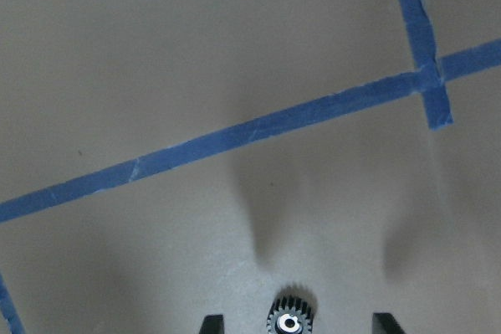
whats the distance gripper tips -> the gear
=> About 2.8 centimetres.
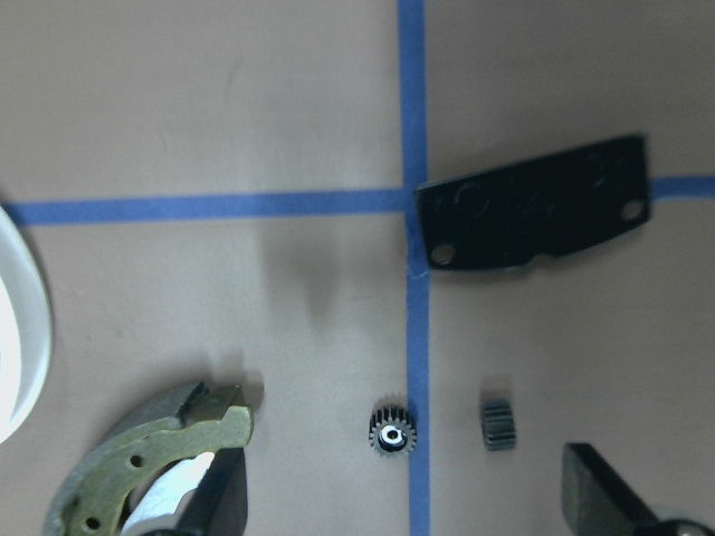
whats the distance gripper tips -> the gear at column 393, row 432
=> About 7.7 centimetres.
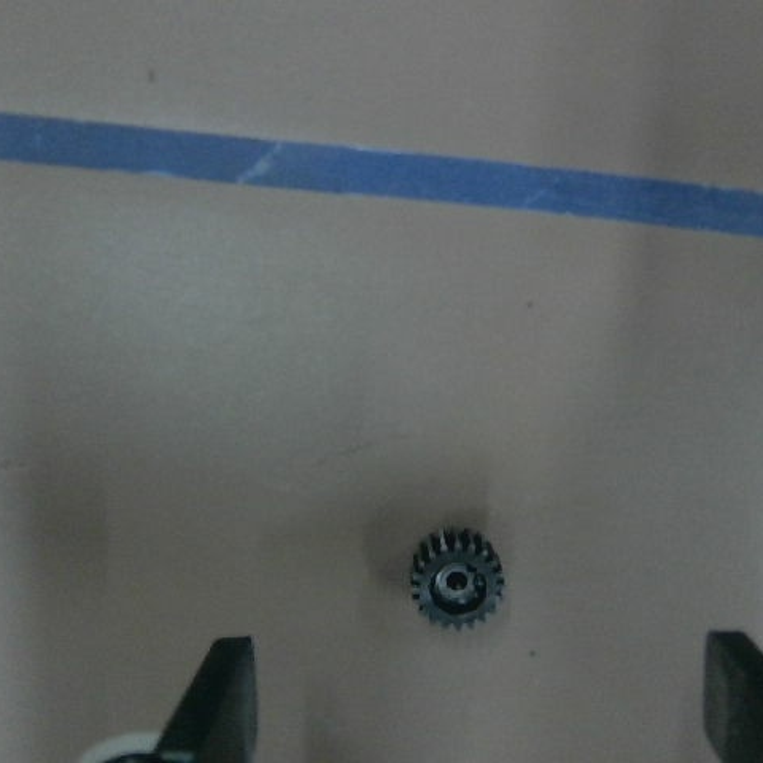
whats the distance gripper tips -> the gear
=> About 1.9 centimetres.
